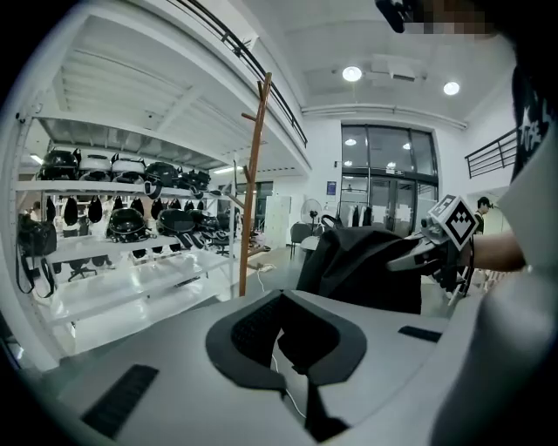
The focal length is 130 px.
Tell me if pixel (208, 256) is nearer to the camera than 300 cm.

yes

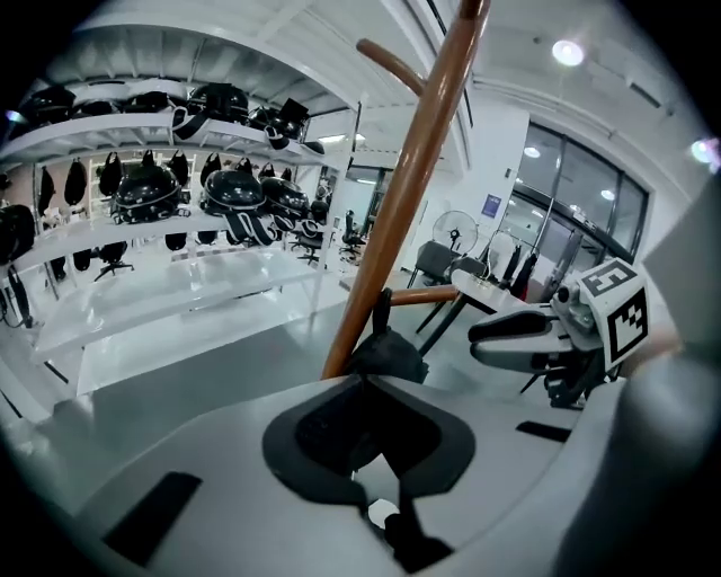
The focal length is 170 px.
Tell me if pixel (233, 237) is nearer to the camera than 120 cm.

yes

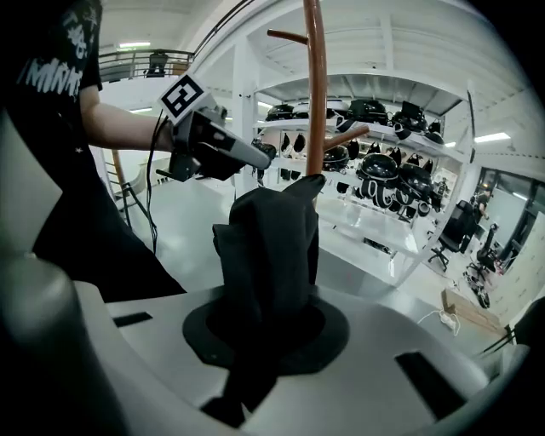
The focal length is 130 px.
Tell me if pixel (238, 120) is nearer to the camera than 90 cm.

no

